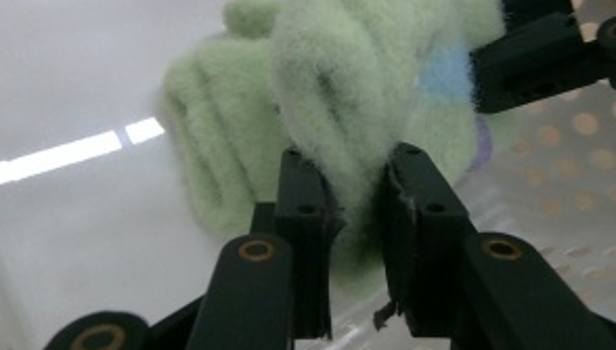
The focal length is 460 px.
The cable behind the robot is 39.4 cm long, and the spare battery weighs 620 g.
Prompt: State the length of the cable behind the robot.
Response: 39.4 cm

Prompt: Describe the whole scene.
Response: Black gripper jaws pinch a fuzzy, pale green item that has a light blue patch and a bit of purple. Behind it is a shiny white surface with a bright reflection on the left, and a surface with rows of round holes or spots on the right. Another black mechanical part reaches in from the upper right.

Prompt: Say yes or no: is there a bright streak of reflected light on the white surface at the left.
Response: Yes, there is.

Prompt: Tell me which of the spot at 143,3 and the spot at 233,68 is more distant from the lens.
Response: spot at 143,3

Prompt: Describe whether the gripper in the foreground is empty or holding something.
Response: The gripper is holding part of a soft, fuzzy item between its jaws.

Prompt: Which one's further back, the spot at 606,181 or the pale green plush toy at 342,82?
Response: spot at 606,181

Prompt: How far away from the viewer does the spot at 19,336 sit in inches? No need to be exact.
Response: 5

Prompt: Guess how far the spot at 363,330 is from the lens. (in inches) No need to be exact.
Response: 7

